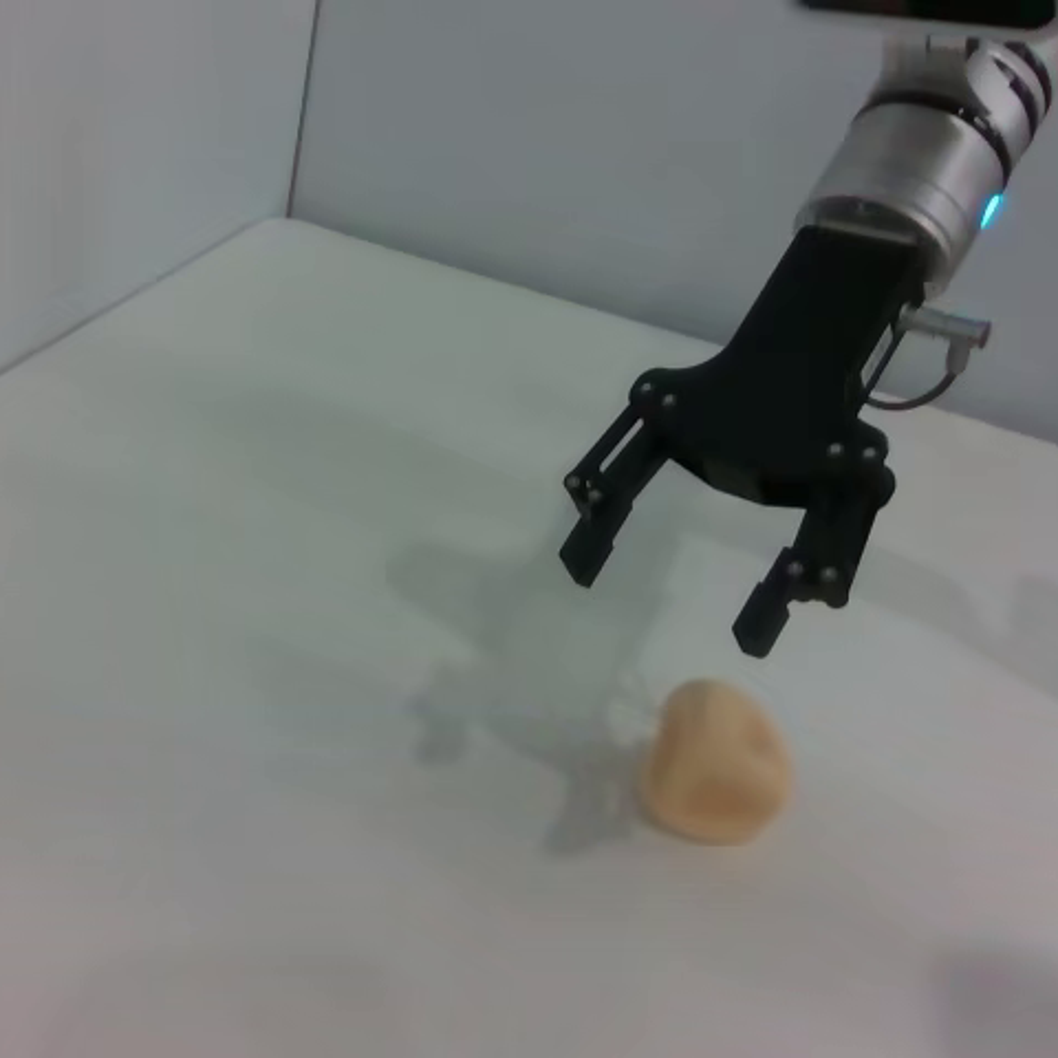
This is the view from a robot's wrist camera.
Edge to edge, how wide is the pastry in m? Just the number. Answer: 0.053
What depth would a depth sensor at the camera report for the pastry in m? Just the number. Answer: 0.495
